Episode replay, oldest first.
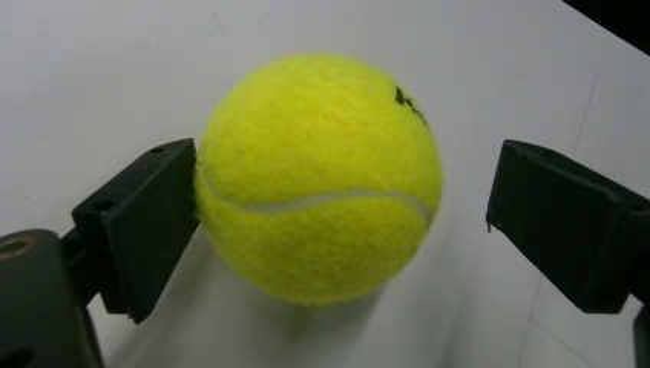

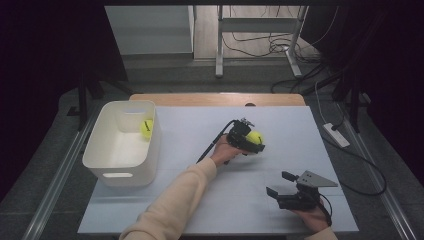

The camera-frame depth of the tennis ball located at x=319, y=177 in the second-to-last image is 64 millimeters.
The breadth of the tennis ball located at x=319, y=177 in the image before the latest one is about 56 millimeters.
